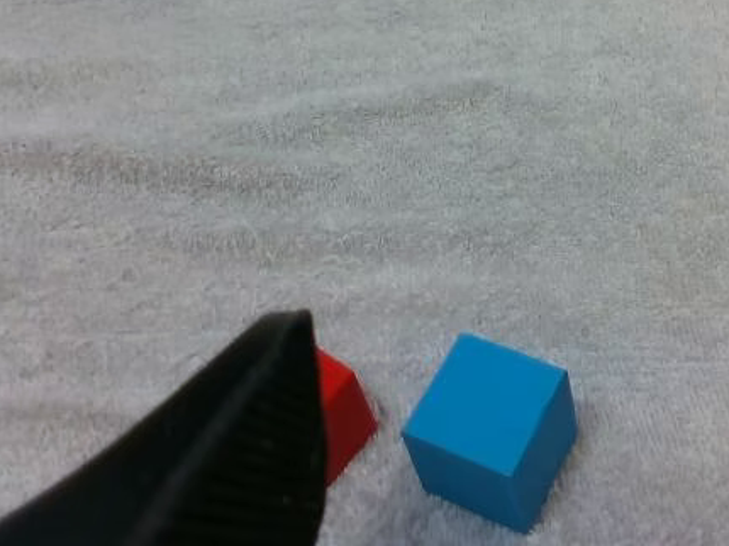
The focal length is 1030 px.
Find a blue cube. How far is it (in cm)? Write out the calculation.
Location: (485, 431)
Edges: (456, 504), (527, 355)
Apparent size = sqrt((527 - 456)^2 + (504 - 355)^2) = 165 px
Actual size: about 5.3 cm
Depth = focal length * actual size / apparent size = 1030 * 5.3 / 165 = 33.1 cm
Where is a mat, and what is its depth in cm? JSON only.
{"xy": [467, 72], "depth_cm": 47.1}
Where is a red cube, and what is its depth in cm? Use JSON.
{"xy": [348, 409], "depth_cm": 33.3}
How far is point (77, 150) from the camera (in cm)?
45.9
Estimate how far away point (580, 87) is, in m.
0.458
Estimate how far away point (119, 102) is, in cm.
47.8
